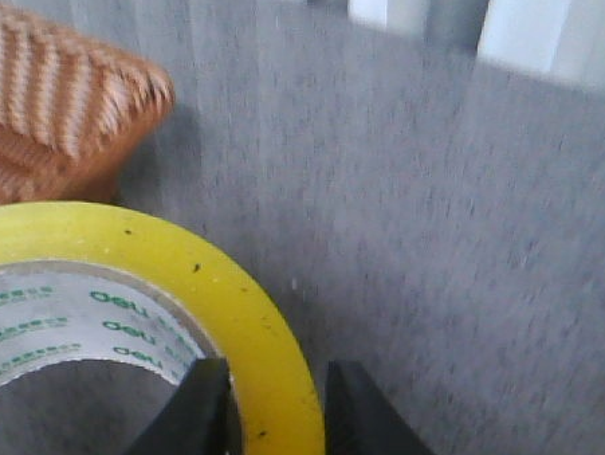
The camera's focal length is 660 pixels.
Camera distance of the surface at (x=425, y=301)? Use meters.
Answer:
Roughly 0.318 meters.
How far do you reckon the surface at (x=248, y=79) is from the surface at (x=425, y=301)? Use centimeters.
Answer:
Roughly 20.9 centimeters.
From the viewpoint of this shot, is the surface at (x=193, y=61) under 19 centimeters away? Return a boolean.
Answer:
False
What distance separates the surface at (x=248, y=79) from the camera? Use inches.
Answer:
Roughly 17.6 inches.
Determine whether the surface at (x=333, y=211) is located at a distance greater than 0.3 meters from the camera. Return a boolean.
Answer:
True
